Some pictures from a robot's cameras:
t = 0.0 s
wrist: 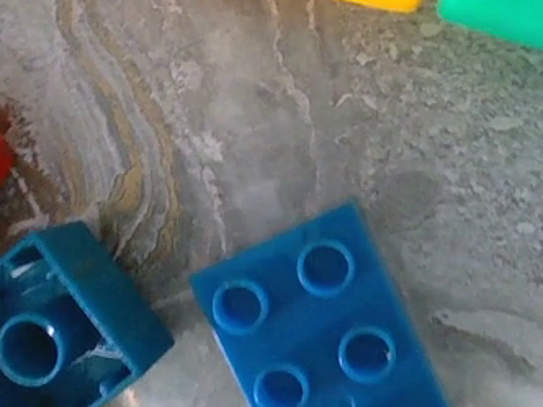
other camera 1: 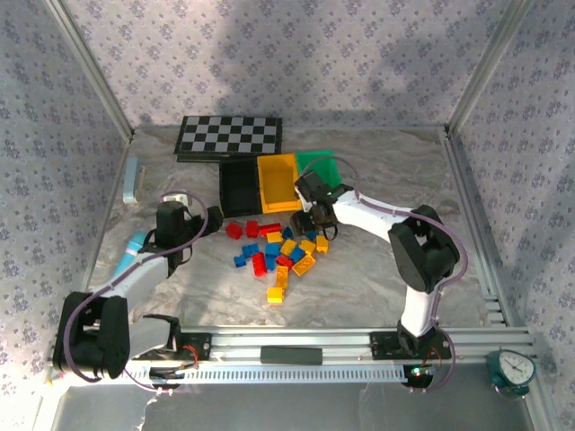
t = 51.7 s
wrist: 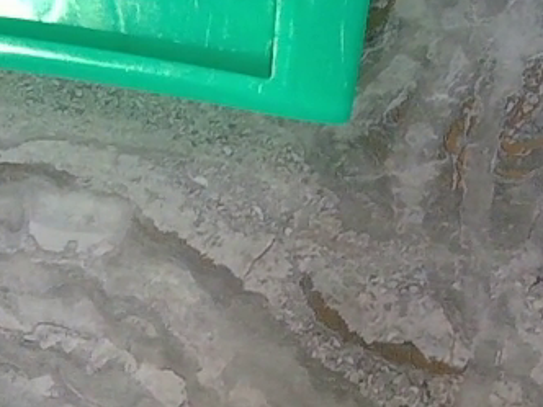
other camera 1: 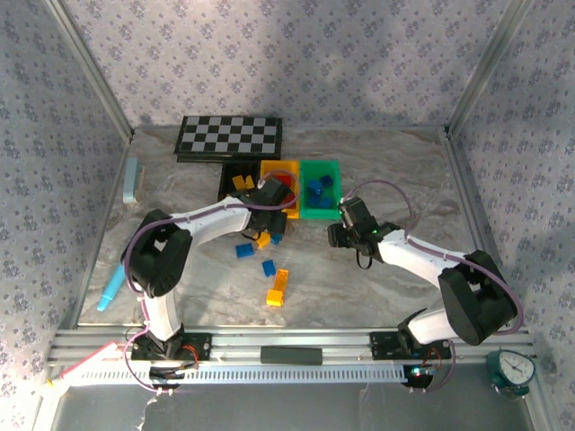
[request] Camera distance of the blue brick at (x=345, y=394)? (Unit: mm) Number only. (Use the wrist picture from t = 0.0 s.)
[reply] 109
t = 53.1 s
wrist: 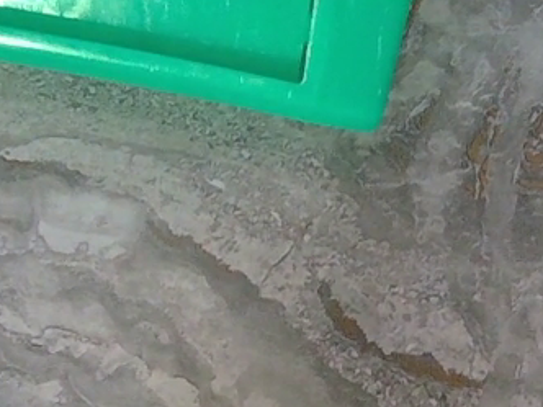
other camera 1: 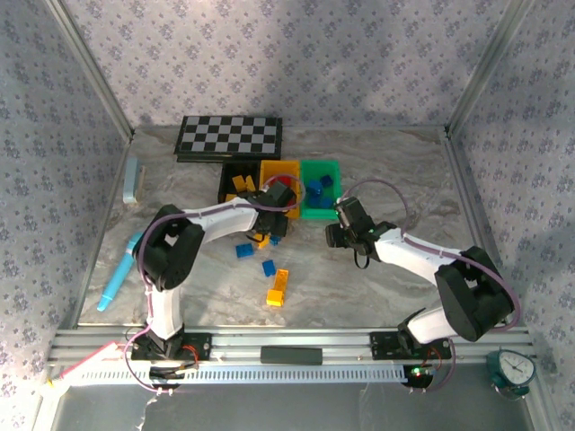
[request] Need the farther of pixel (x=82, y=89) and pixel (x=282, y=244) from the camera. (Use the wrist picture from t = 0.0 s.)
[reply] pixel (x=82, y=89)
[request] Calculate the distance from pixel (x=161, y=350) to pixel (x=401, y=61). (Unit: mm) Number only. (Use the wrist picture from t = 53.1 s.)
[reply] 85
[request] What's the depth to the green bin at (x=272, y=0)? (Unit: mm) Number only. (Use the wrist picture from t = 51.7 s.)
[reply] 109
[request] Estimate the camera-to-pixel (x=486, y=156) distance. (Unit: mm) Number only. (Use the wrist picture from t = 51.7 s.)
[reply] 142
